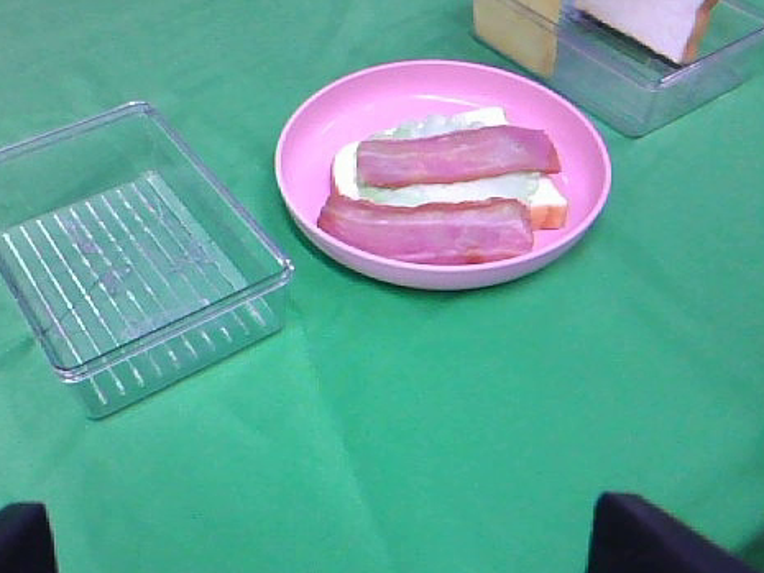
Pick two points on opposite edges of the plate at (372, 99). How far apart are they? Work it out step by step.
Real size ≈ 20.7 cm
Edge pixels: (276, 174), (610, 174)
Size in pixels = 610 - 276 = 334 px
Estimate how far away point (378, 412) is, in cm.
42.8
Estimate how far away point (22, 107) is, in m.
0.61
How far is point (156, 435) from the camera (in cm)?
42.2
